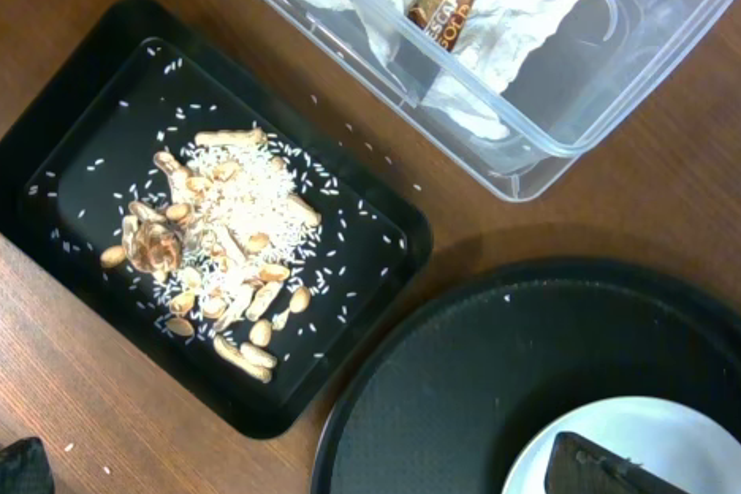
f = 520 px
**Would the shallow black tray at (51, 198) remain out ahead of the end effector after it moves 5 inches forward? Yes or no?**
Yes.

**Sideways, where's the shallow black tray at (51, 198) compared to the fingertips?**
Left by 7.4 inches.

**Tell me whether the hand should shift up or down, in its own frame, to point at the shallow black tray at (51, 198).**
Down.

